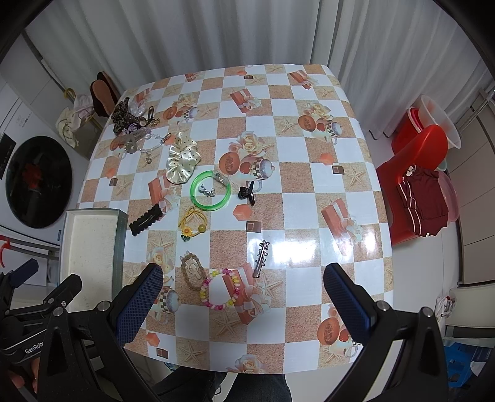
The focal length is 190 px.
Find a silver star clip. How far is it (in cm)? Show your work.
Position in the image: (261, 258)
Endpoints: (256, 278), (265, 240)
Size in the image = √((265 - 256)² + (278 - 240)²) = 39 px
Actual size ≈ 6.5 cm
Distance = focal length · actual size / size in the image = 190 · 6.5 / 39 = 31.7 cm
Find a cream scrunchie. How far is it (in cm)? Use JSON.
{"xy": [182, 161], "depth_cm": 33.7}
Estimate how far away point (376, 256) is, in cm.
27.9
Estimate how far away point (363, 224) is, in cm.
30.2
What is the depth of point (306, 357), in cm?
24.3
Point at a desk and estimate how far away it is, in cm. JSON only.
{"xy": [309, 198], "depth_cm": 33.2}
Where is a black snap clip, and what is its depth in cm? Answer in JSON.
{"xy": [145, 220], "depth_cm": 34.1}
